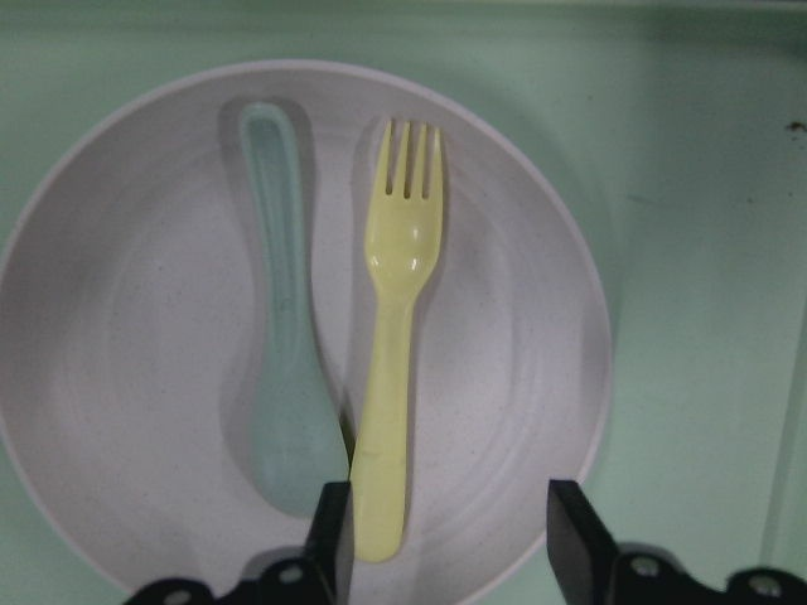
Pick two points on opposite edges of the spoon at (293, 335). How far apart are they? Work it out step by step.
Physical size ≈ 14.7 cm
Endpoints: (282, 110), (302, 515)
Apparent size = √((302 − 282)² + (515 − 110)²) = 405 px
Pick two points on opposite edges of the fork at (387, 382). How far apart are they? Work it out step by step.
Physical size ≈ 14.2 cm
Endpoints: (368, 560), (409, 179)
Apparent size = √((409 − 368)² + (560 − 179)²) = 383 px
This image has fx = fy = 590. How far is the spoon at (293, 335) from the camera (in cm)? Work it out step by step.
Depth = focal length × physical size / apparent size = 590 × 14.7 / 405 = 21.4 cm
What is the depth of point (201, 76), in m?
0.17
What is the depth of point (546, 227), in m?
0.19
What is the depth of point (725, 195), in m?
0.21
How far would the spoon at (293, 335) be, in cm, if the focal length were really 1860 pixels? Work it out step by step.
Depth = focal length × physical size / apparent size = 1860 × 14.7 / 405 = 67.5 cm
